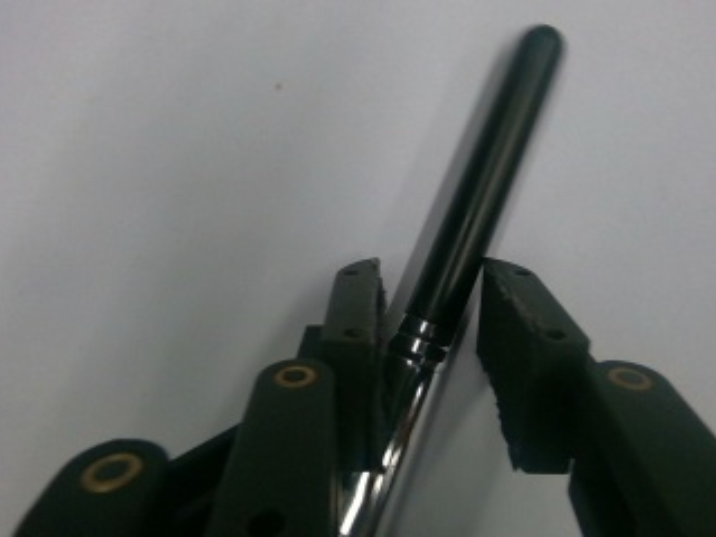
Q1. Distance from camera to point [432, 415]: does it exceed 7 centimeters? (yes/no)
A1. yes

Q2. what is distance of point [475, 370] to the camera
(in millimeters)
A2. about 110 millimeters

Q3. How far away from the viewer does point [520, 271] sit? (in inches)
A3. about 3.5 inches

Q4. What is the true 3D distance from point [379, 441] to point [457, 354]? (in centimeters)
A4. about 3.8 centimeters

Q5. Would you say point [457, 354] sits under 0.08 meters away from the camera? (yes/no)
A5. no

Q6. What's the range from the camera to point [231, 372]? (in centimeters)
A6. about 11.4 centimeters

